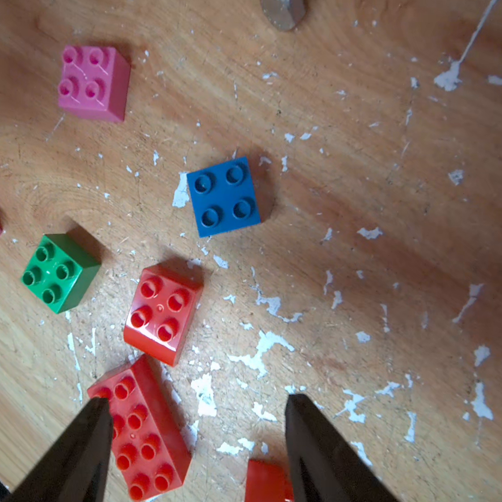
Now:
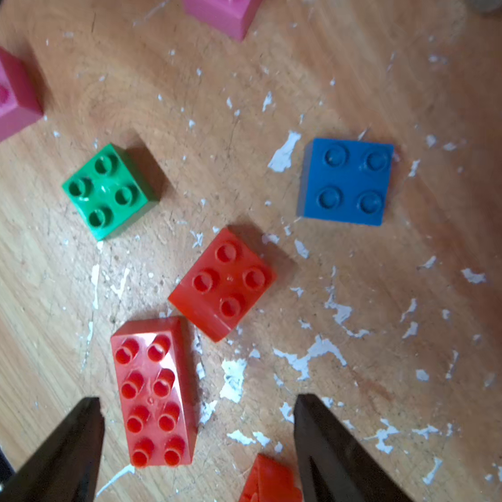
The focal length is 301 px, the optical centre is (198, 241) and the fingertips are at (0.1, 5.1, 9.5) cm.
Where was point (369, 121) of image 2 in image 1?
[236, 141]
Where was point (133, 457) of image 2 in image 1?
[130, 492]
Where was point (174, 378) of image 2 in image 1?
[146, 409]
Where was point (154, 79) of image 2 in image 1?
[71, 173]
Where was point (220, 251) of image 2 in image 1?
[144, 289]
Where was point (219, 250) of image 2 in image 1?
[142, 288]
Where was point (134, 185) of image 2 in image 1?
[69, 260]
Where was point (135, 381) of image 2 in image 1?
[116, 423]
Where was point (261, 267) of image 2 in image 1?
[182, 290]
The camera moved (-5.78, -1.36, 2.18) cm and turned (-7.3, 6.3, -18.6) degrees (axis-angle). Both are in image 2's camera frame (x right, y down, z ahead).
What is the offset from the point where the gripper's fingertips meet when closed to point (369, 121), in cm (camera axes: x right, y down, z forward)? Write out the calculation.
Match in image 1: (236, 141)
Lens distortion: small
Corrected for the turn = (236, 141) rotated by (7.3, -6.3, 18.6) degrees = (241, 112)
Shift in x = 241 - 369 = -128 px
Pixels from centre = 241 - 198 = 43 px
Depth = (focal length * move right - pixels from centre * move ahead) / shift = (301 * (-5.78) - 43 * 2.18) / (-128) = (-1739.78 - 93.74) / (-128) = -1833.52 / (-128) = 14.3 cm
Right of the camera: about 8.1 cm
Down from the camera: about -5.3 cm
From the fingertips = (right, down, depth) - fingertips = (8.1, -5.3, 14.3) - (0.1, 5.1, 9.5) = (8.0, -10.4, 4.8) cm
Between the fingers? no
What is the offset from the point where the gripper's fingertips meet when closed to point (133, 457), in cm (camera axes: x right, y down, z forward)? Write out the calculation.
Match in image 1: (130, 492)
Lens distortion: small
Corrected for the turn = (130, 492) rotated by (7.3, -6.3, 18.6) degrees = (34, 405)
Shift in x = 34 - 133 = -99 px
Pixels from centre = 34 - 198 = -164 px
Depth = (focal length * move right - pixels from centre * move ahead) / shift = (301 * (-5.78) - (-164) * 2.18) / (-99) = (-1739.78 - (-357.52)) / (-99) = -1382.26 / (-99) = 14.0 cm
Right of the camera: about -3.0 cm
Down from the camera: about 9.4 cm
From the fingertips = (right, down, depth) - fingertips = (-3.0, 9.4, 14.0) - (0.1, 5.1, 9.5) = (-3.1, 4.3, 4.5) cm
Between the fingers? no
